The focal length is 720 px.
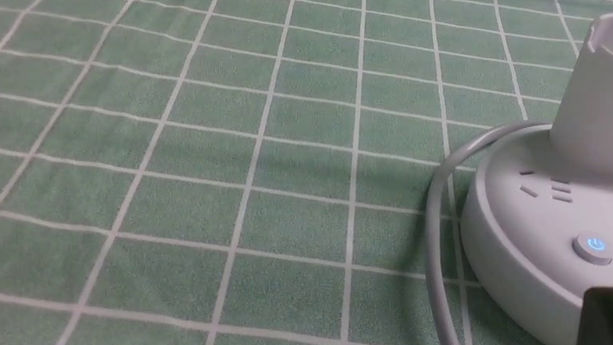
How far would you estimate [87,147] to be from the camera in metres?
0.343

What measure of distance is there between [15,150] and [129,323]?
116 mm

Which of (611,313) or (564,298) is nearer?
(611,313)

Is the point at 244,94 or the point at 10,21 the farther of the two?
the point at 10,21

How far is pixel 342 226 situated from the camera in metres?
0.318

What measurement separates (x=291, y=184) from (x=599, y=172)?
0.141 metres

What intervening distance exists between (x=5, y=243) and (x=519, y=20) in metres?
0.367

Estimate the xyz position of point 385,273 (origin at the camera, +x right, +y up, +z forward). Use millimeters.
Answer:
(33, -42, 299)

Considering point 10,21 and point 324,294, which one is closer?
point 324,294

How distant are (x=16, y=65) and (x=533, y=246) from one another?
279 mm

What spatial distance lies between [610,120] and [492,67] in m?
0.153

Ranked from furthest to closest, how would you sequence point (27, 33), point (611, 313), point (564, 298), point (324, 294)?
1. point (27, 33)
2. point (324, 294)
3. point (564, 298)
4. point (611, 313)

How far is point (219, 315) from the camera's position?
10.81 inches

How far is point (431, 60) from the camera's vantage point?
44.3cm

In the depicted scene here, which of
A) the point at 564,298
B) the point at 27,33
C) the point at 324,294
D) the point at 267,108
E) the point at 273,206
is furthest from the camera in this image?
the point at 27,33

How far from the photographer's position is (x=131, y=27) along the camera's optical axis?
1.419 ft

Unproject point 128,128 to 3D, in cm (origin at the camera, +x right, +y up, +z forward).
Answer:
(-8.6, 2.2, 35.8)

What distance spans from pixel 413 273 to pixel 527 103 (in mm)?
166

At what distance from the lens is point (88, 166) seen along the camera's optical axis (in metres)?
0.333

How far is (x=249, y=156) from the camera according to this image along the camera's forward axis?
35.0 cm

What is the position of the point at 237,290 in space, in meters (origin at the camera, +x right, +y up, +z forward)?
(-0.027, -0.046, 0.285)

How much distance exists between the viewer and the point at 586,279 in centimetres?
26.4

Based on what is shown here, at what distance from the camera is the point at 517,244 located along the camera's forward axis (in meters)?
0.279
